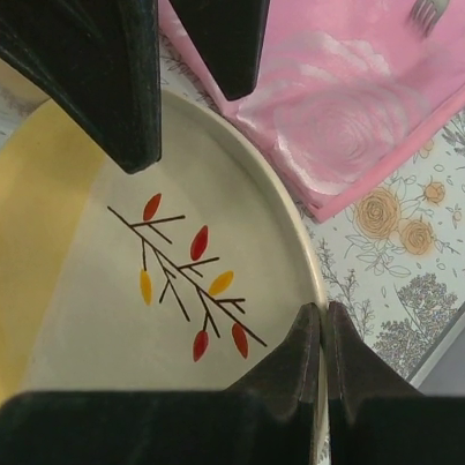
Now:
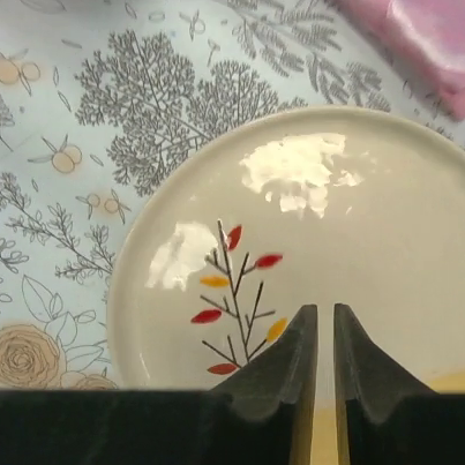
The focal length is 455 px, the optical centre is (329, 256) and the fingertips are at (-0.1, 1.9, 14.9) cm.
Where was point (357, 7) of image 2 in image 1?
[252, 135]
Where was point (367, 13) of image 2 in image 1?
[260, 142]
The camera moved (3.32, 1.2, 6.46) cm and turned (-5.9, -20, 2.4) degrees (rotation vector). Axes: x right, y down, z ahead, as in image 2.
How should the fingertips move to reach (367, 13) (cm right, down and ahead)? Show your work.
Same point in image 1: (260, 142)
Lens distortion: small
Corrected for the turn = (260, 142) rotated by (5.9, 20, -2.4) degrees = (415, 89)
Disparity in y = 89 − 13 = 76 px
Pixels from centre = 89 − 256 = -167 px
Depth = (focal length × move down − pixels from centre × move ahead) / disparity = (455 × 1.2 − (-167) × 6.46) / 76 = (546 − (-1078.82)) / 76 = 1624.82 / 76 = 21.4 cm
Right of the camera ≈ 1.8 cm
Down from the camera ≈ -11.6 cm
From the fingertips = (right, down, depth) − fingertips = (1.8, -11.6, 21.4) − (-0.1, 1.9, 14.9) = (1.9, -13.5, 6.5) cm
Would the fingertips close on that exact spot? no
